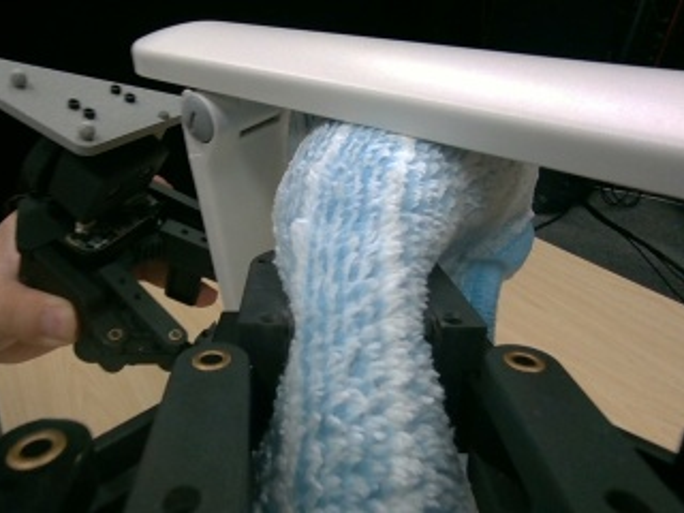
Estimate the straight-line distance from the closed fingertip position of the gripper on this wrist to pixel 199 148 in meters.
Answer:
0.06

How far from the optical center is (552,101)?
0.306 feet

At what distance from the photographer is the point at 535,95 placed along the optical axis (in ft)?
0.31

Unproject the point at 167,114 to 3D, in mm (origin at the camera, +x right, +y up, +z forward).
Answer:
(-76, 62, 195)

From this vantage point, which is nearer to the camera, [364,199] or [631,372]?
[364,199]

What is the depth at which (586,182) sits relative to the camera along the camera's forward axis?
1929mm

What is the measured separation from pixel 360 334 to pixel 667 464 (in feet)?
0.15

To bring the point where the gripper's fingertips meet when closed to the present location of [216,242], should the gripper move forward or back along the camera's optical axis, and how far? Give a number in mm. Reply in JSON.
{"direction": "forward", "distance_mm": 42}

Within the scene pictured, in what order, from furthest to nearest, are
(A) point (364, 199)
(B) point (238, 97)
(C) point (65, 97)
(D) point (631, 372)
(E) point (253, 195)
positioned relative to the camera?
(D) point (631, 372) > (C) point (65, 97) > (E) point (253, 195) > (B) point (238, 97) > (A) point (364, 199)

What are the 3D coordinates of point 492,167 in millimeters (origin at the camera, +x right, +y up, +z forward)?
(29, 17, 92)

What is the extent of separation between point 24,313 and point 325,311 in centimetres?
16.5

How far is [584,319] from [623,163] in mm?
452

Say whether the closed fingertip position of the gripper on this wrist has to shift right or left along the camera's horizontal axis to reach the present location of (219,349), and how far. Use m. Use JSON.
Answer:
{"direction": "left", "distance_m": 0.017}

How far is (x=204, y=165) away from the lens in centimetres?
14.0

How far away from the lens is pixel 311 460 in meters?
0.07

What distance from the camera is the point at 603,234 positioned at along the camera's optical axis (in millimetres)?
1770

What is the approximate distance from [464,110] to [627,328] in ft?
1.54

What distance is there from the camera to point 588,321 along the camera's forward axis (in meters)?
0.49

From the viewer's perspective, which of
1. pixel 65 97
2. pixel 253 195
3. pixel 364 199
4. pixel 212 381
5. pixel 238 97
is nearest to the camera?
pixel 212 381

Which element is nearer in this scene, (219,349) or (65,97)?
(219,349)

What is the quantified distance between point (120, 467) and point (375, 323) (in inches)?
1.71

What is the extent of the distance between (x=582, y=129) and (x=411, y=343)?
52mm

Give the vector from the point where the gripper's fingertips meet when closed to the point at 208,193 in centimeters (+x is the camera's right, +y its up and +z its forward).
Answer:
(-4.1, 2.6, 3.2)

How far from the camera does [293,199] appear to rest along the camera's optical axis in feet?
0.29

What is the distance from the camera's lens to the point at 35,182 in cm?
17.9

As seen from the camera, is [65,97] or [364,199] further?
[65,97]

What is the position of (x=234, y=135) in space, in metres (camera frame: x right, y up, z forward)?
(-0.033, 0.037, 0.139)
